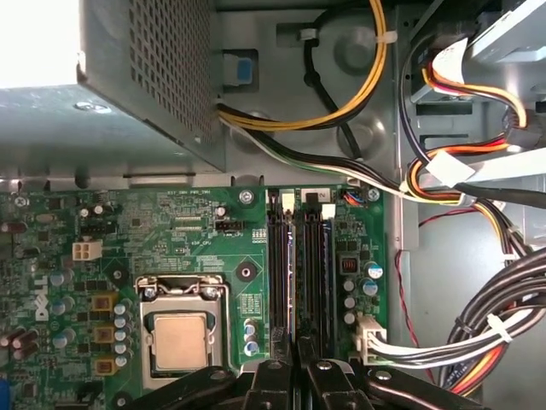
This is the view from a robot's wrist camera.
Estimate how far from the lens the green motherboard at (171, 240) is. 19.5 centimeters
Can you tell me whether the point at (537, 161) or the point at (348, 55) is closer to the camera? the point at (537, 161)
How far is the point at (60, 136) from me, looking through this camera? 9.5 centimeters
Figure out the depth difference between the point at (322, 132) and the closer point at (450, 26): 7.1 centimeters
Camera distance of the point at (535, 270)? 13.5 centimeters
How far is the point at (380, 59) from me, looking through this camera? 14.9 centimeters
